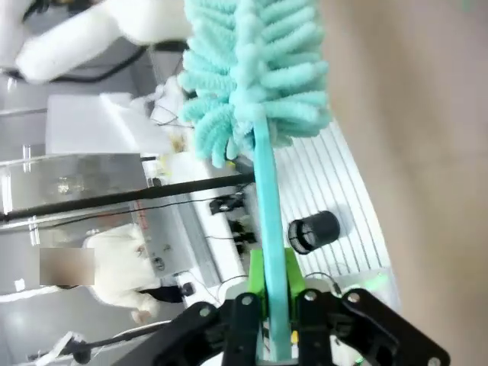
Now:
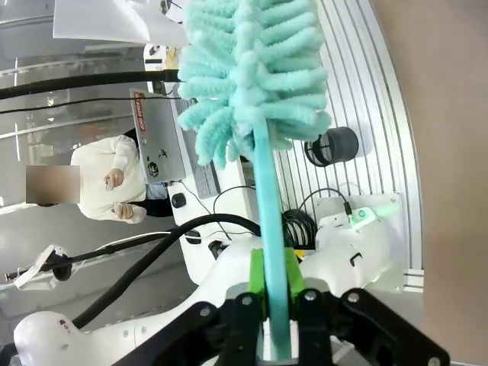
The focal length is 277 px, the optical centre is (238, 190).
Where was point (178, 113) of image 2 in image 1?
[178, 208]
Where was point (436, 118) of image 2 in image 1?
[396, 198]
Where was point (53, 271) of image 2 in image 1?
[73, 355]
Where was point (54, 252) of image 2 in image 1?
[73, 338]
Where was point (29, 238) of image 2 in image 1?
[49, 322]
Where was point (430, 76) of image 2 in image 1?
[385, 158]
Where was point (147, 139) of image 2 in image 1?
[151, 235]
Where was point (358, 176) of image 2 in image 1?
[344, 255]
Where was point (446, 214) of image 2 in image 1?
[420, 287]
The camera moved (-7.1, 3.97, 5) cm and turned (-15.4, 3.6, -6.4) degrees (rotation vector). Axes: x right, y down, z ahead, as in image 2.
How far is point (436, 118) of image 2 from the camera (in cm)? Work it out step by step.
In image 1: (396, 198)
Lens distortion: too large to triangulate
Depth: about 30.9 cm
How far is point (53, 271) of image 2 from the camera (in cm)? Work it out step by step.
In image 1: (73, 355)
Lens distortion: too large to triangulate
Depth: about 101.2 cm
